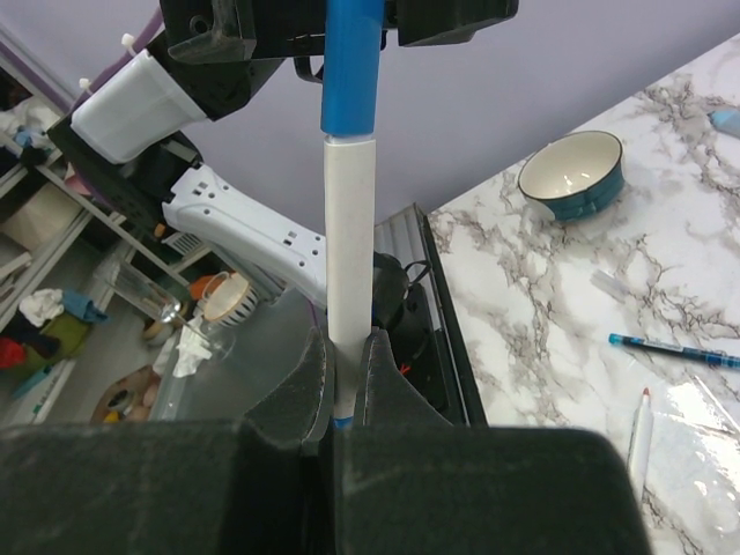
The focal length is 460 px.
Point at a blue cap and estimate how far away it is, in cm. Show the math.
Position in the image: (350, 71)
Edge pixels: (323, 66), (377, 70)
Size in the image = √((377 − 323)² + (70 − 66)²) = 54 px
True size ≈ 1.1 cm
Distance = focal length × true size ÷ size in the image = 460 × 1.1 ÷ 54 = 9.4 cm
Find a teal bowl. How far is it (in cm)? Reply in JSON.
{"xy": [574, 174], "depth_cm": 54.0}
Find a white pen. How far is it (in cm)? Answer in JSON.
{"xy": [348, 230], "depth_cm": 11.2}
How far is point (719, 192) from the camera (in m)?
0.453
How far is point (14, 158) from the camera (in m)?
1.964
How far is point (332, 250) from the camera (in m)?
0.116
